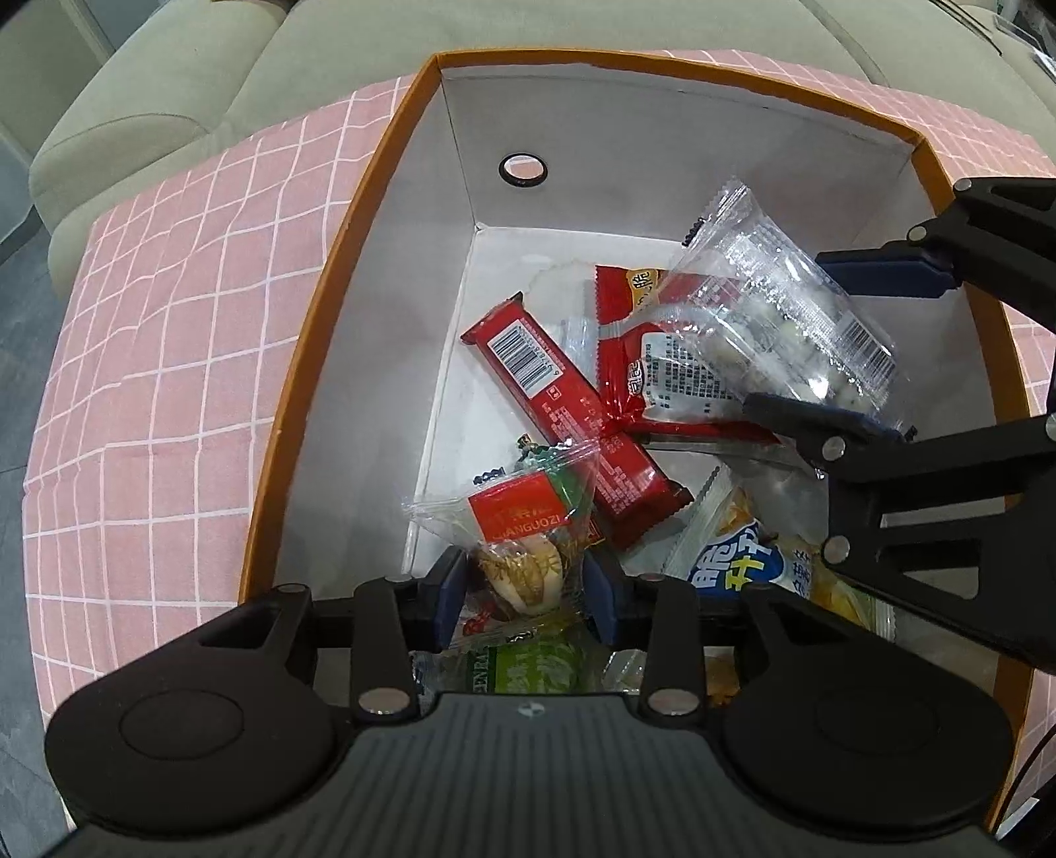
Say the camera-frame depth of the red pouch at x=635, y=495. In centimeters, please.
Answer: 19 centimetres
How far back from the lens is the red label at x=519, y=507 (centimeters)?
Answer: 15 centimetres
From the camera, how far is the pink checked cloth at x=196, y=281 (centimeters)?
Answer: 26 centimetres
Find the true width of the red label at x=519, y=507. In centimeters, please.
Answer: 2 centimetres
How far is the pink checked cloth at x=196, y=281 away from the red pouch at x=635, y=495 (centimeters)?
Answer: 30 centimetres
